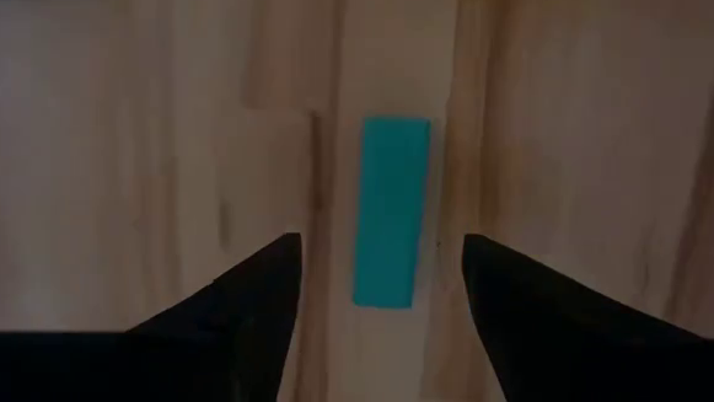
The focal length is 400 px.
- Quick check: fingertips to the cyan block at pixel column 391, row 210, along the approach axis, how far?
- 47 millimetres.
